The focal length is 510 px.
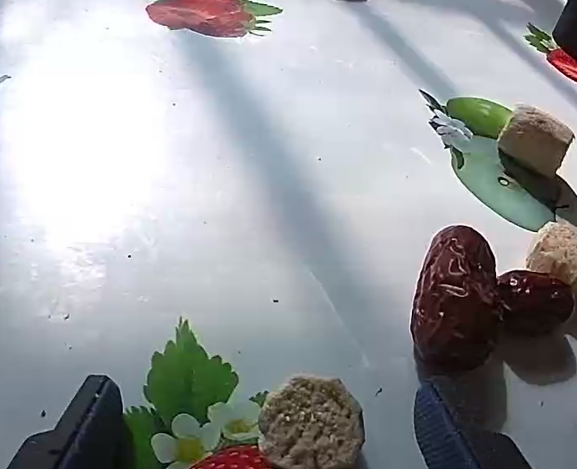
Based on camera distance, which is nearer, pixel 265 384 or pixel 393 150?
pixel 265 384

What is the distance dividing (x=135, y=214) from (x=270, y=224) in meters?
0.044

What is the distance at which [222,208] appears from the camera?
6.55 inches

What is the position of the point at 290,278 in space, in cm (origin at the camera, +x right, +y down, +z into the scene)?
(0.1, 1.3, 15.3)

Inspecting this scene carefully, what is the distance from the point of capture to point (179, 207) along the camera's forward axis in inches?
6.45

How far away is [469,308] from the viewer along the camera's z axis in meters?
0.128

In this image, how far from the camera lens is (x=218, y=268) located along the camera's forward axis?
151 mm

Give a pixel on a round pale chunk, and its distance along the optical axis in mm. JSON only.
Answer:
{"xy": [311, 424], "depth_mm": 104}

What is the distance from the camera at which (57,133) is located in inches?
6.97

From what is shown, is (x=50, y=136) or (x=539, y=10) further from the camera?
(x=539, y=10)

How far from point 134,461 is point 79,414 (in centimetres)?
2.4

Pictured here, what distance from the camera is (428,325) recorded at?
0.131 metres

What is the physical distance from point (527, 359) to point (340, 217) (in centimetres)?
7.9

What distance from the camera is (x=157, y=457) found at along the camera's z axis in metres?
0.112

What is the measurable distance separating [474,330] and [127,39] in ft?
0.656

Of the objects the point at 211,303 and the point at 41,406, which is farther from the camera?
the point at 211,303

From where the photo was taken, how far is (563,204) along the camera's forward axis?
0.206m

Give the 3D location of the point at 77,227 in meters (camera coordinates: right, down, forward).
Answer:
(-0.066, -0.002, 0.151)
